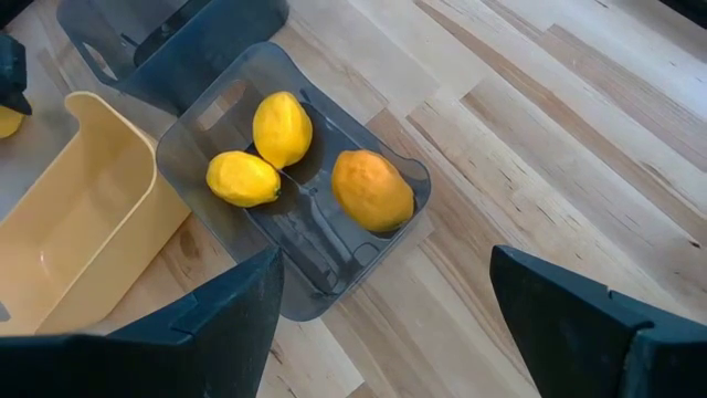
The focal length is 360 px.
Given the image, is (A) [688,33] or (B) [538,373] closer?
(B) [538,373]

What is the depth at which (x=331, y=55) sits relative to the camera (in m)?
0.372

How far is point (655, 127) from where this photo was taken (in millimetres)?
292

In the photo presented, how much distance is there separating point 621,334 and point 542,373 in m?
0.028

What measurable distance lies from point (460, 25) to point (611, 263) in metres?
0.251

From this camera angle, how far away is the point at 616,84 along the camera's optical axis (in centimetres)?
30.6

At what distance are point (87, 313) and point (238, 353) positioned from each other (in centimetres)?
33.6

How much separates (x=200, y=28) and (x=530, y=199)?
0.328 metres

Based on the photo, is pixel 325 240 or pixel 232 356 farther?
pixel 325 240

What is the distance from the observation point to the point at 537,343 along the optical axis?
8.4 centimetres

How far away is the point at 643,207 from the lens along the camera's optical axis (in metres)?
0.281

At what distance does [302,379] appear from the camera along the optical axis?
30.6 cm

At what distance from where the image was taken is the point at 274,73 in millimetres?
317

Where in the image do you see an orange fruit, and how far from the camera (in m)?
(371, 190), 0.270 m

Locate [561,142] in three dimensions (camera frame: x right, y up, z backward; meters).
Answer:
(0.171, 0.051, -0.305)

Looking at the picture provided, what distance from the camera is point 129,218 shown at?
0.281m

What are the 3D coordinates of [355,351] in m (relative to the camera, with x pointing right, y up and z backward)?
(-0.005, -0.126, -0.302)

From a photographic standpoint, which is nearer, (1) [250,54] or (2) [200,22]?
(1) [250,54]
